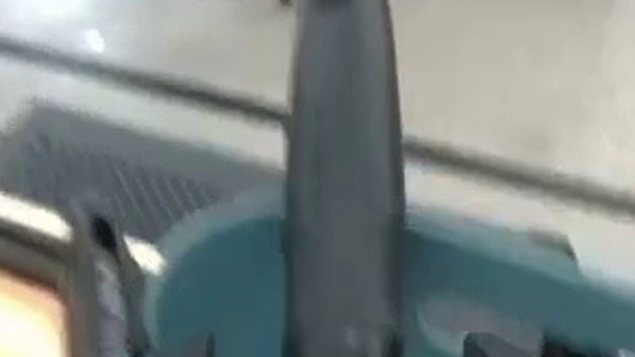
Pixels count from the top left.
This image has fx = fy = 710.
<question>Estimate the camera's range to the spot at (68, 25).</question>
<answer>2.05 m, roughly.</answer>
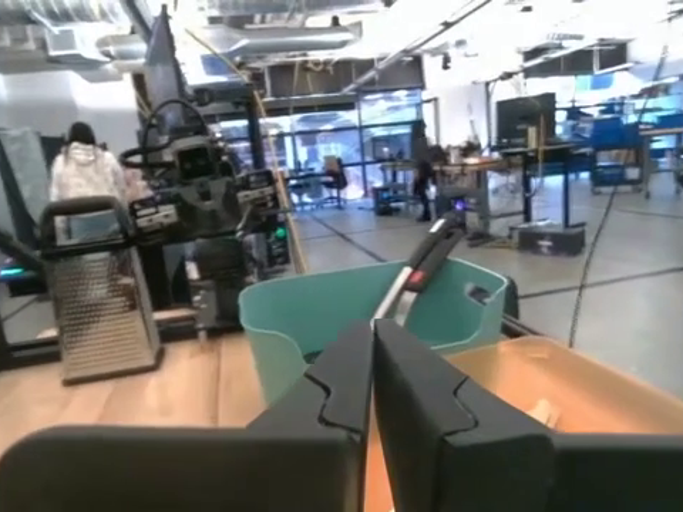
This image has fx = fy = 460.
<question>Estimate the camera's range to the spot at (303, 101).</question>
<answer>5.63 m, roughly.</answer>
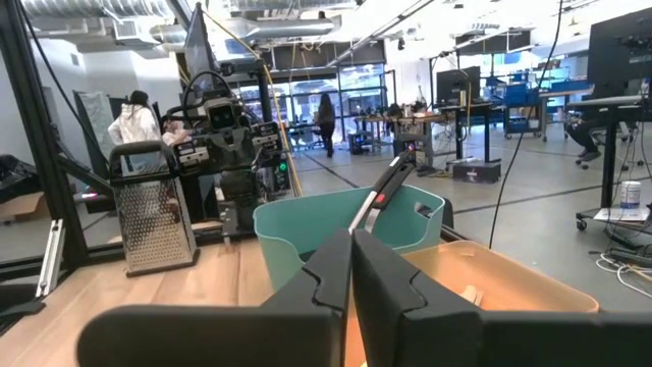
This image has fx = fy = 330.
<question>Estimate the camera's range to the spot at (17, 47).</question>
<answer>0.59 m, roughly.</answer>
